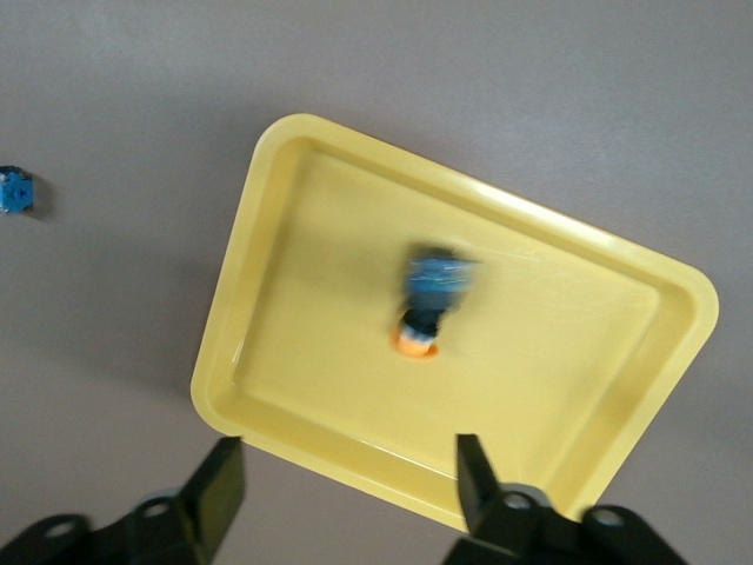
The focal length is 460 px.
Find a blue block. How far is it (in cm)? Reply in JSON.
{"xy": [17, 185], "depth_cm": 35.3}
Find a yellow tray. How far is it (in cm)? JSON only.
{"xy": [579, 326], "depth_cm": 34.0}
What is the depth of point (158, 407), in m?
0.412
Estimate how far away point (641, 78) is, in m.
0.288
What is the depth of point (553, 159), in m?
0.309
